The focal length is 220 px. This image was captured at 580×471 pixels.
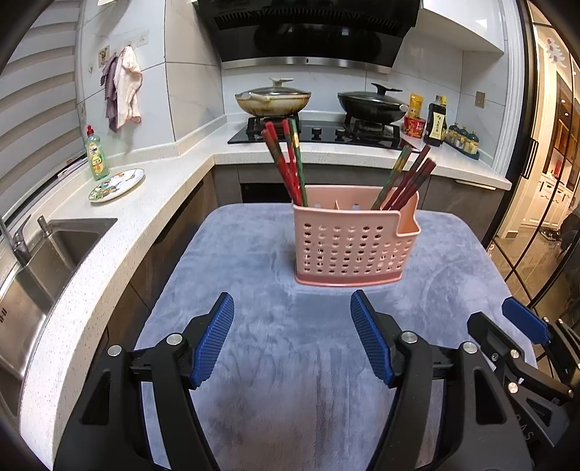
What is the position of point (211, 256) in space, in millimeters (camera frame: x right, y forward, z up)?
(-152, 409, -41)

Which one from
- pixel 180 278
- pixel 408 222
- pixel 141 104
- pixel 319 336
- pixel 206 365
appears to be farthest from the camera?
pixel 141 104

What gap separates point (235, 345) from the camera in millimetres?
272

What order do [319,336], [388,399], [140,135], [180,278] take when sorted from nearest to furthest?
[388,399] → [319,336] → [180,278] → [140,135]

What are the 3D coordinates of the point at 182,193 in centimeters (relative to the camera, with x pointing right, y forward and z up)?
(-27.1, 50.9, 10.5)

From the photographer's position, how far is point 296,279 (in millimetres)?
361

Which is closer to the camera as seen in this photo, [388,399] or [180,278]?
[388,399]

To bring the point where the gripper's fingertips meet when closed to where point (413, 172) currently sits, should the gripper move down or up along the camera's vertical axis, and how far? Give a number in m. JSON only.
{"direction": "up", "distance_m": 0.115}

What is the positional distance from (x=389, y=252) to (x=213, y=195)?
25.58 inches

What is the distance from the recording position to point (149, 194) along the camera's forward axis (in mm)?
475

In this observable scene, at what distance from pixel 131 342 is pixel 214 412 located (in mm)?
243

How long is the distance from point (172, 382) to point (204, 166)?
0.673 meters

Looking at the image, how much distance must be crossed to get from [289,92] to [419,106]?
0.796 m

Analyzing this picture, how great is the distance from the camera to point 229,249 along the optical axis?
423 mm

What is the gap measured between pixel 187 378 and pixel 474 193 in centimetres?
109.2

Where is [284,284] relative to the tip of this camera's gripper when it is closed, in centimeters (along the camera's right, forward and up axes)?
(-0.9, 22.4, -4.6)

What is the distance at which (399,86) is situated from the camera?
0.948 m

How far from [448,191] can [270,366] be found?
89.5 cm

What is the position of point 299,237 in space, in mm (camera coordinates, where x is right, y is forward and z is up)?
(12, 299, -4)

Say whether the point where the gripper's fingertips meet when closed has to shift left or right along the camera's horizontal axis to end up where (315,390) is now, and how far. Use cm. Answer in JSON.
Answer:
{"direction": "right", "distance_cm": 3.0}

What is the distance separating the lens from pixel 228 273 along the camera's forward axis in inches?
14.73

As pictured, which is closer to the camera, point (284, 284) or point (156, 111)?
point (284, 284)

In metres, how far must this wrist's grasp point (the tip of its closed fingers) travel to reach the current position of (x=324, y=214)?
0.152

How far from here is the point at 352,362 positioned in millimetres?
247

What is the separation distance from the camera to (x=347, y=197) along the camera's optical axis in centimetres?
31.7

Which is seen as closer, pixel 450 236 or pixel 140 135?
pixel 450 236

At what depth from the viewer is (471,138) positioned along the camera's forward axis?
80.0 centimetres
